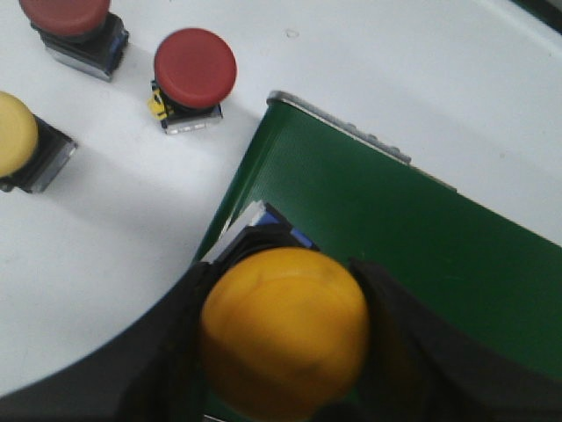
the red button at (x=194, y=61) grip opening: 38 mm.
